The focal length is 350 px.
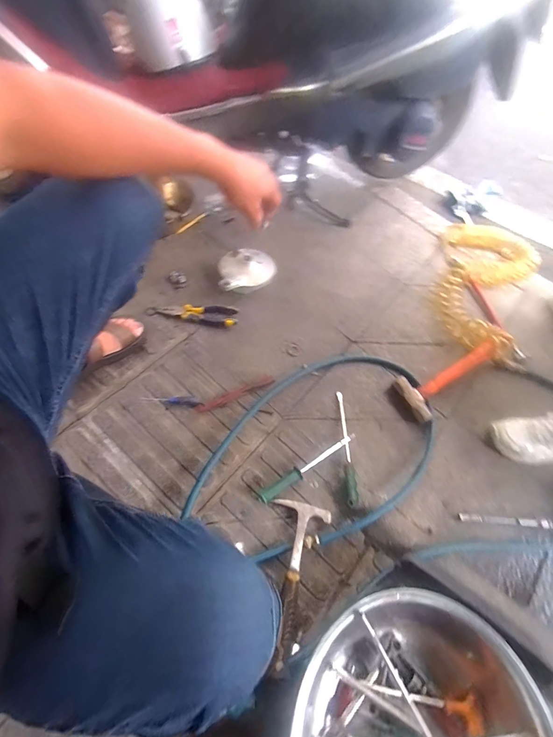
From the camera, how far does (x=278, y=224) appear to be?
1.057 meters

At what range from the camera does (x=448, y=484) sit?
787 mm

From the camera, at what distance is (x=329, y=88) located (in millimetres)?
796

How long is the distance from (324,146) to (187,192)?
43.6cm

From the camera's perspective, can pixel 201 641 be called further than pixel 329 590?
No

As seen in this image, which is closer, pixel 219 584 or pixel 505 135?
pixel 219 584

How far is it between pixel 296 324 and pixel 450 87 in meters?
0.754

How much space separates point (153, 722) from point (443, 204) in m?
1.523

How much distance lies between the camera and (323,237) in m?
1.067

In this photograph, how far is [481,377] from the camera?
927 millimetres

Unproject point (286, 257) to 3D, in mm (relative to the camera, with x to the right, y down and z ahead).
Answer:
(28, -321, 1004)

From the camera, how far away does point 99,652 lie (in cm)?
26.5

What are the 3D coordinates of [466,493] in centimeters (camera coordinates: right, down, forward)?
(42.3, 28.0, 77.4)

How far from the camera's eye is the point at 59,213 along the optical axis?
366mm

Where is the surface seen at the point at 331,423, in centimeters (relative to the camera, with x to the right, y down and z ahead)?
(12.6, 12.6, 79.8)

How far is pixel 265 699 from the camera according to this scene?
0.527 m

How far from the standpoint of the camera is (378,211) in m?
1.169

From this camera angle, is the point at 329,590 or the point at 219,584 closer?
the point at 219,584

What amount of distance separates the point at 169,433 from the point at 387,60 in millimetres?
944

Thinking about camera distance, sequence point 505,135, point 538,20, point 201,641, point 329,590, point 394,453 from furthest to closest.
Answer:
point 505,135 > point 538,20 > point 394,453 > point 329,590 > point 201,641

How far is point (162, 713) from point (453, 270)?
1134 millimetres

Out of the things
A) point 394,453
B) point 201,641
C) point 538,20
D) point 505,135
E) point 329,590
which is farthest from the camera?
point 505,135

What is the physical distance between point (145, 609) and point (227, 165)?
0.452m
